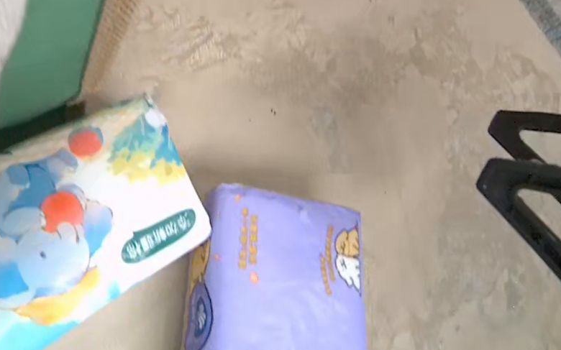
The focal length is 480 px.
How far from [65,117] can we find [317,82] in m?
0.199

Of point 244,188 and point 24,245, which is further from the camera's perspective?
point 244,188

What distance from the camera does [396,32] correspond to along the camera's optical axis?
0.443 meters

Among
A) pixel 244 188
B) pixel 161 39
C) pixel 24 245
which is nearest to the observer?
pixel 24 245

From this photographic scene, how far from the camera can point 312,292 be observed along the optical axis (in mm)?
286

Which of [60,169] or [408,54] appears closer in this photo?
[60,169]

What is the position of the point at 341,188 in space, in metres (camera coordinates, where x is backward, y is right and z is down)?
(-0.383, 0.042, 0.007)

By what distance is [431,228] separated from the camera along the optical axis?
41.4cm

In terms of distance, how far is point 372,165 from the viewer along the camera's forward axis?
15.75 inches

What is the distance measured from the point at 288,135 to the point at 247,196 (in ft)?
0.334

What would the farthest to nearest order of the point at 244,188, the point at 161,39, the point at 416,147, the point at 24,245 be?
the point at 416,147 > the point at 161,39 > the point at 244,188 > the point at 24,245

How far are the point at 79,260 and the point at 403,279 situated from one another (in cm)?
24.6

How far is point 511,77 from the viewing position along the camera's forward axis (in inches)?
19.66

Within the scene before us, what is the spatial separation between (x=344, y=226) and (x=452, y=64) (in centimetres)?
23.5

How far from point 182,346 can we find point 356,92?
230 mm

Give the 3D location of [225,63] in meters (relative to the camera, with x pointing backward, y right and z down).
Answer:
(-0.354, -0.043, -0.079)

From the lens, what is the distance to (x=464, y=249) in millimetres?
424

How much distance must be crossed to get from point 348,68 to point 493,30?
7.39 inches

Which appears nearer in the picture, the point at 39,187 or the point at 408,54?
the point at 39,187

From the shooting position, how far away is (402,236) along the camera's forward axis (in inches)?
15.75

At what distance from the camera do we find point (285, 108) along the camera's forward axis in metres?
0.372

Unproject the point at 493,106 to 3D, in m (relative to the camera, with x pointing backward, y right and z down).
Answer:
(-0.478, 0.188, -0.063)

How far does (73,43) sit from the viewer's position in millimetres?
177
